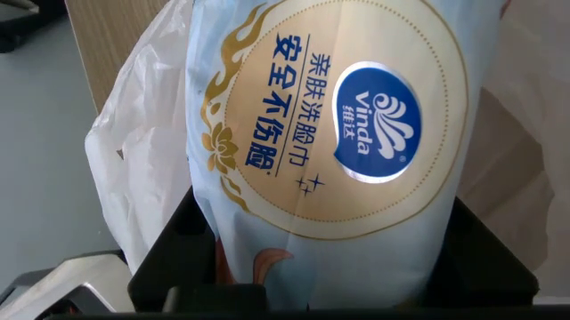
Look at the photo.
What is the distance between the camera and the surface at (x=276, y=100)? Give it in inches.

2.7 inches

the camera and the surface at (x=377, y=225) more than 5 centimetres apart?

yes

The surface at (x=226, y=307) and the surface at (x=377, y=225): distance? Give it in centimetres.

3.8 centimetres

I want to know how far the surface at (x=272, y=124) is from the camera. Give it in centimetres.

7.0 centimetres

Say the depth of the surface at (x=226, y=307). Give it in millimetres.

61 millimetres

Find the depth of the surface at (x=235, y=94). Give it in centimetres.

7.1 centimetres

